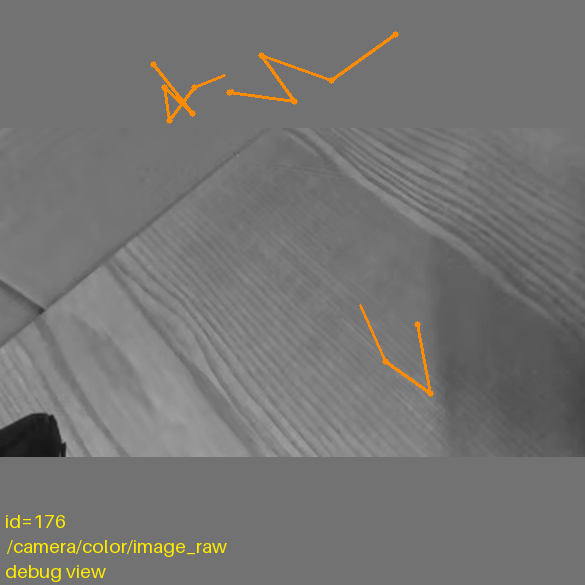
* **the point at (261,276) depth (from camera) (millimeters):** 403
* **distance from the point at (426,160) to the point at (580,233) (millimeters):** 131
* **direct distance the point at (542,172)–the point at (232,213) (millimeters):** 250
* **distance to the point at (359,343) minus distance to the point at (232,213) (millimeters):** -84
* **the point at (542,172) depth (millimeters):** 375
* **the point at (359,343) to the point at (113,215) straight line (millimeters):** 222
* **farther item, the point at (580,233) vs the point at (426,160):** point at (426,160)
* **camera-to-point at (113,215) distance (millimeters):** 426
